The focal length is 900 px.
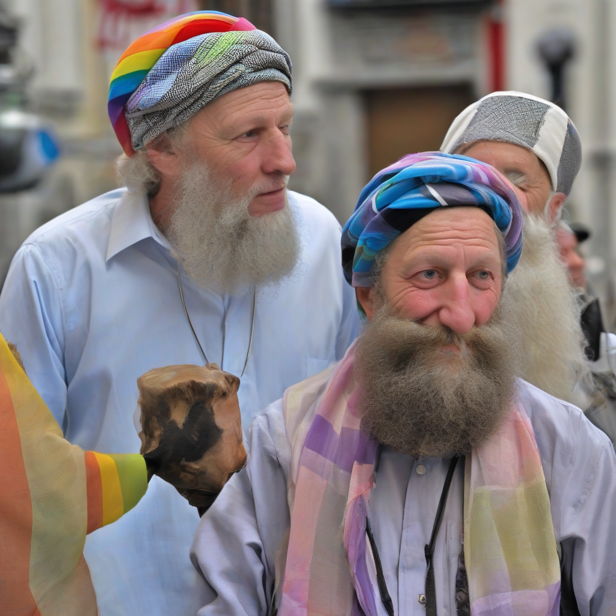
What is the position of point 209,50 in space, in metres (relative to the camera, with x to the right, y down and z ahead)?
(-0.29, -0.76, 2.64)

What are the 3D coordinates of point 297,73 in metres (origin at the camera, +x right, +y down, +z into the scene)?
(-0.18, -4.11, 15.70)

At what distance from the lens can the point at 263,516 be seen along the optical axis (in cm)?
223

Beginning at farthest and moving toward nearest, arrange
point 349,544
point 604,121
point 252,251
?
point 604,121, point 252,251, point 349,544

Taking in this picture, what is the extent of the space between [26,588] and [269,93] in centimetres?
155

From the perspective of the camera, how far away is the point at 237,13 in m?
15.6

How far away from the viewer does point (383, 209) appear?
87.6 inches

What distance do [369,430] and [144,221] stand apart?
3.48 ft

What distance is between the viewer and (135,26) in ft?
40.9

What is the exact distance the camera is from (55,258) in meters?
2.76

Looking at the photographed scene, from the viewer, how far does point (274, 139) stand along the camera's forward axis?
2697 mm

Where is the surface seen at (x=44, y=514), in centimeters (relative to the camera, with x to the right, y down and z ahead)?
(-59, 47, 202)

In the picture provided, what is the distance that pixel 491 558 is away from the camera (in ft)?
6.66

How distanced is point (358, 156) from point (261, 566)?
1424cm

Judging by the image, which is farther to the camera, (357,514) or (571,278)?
(571,278)

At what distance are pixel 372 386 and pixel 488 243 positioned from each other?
1.49 feet

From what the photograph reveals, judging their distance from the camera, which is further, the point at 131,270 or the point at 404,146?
the point at 404,146

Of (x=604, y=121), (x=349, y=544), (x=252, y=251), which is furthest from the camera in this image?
(x=604, y=121)

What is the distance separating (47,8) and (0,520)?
47.4ft

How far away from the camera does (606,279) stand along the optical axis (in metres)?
8.53

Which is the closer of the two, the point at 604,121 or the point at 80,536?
the point at 80,536

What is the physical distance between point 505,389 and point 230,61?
1.25 m

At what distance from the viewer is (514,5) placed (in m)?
13.7
